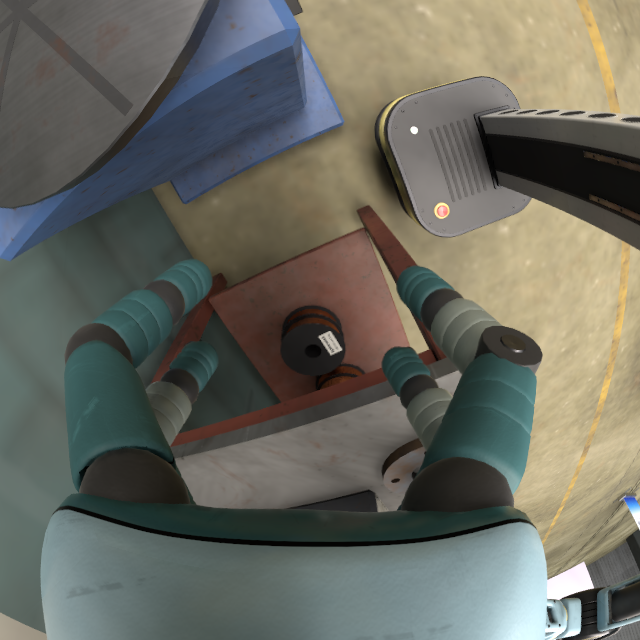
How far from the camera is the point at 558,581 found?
8.056 m

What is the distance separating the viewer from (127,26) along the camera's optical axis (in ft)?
0.513

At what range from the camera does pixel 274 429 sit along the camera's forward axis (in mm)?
388

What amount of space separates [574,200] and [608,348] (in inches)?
66.93

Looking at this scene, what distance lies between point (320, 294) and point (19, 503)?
0.930m

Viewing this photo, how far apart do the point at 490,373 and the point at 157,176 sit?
0.825 meters

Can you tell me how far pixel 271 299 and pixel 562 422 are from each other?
2.225 m

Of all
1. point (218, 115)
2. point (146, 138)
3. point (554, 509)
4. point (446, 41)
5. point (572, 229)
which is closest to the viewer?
point (146, 138)

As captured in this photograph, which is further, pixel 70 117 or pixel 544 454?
pixel 544 454

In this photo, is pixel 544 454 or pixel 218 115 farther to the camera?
pixel 544 454

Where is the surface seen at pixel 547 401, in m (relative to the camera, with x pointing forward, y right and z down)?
(1.695, 1.445, 0.518)

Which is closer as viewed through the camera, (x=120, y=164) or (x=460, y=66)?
(x=120, y=164)

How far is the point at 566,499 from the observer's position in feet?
9.061

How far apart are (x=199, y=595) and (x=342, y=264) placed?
96.6cm

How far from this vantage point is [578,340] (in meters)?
1.448

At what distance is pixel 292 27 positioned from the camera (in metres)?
0.226

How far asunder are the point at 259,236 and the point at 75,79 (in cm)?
97.0

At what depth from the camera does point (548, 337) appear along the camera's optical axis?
1424mm

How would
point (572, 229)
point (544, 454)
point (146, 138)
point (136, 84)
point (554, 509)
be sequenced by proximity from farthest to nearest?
point (554, 509), point (544, 454), point (572, 229), point (146, 138), point (136, 84)

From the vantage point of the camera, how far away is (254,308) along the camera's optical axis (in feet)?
3.397

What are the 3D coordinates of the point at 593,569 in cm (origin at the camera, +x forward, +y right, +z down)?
(1031.0, 1603.6, 1462.9)

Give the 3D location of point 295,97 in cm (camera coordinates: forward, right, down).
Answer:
(58.7, -5.2, -47.3)

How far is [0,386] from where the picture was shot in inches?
13.57
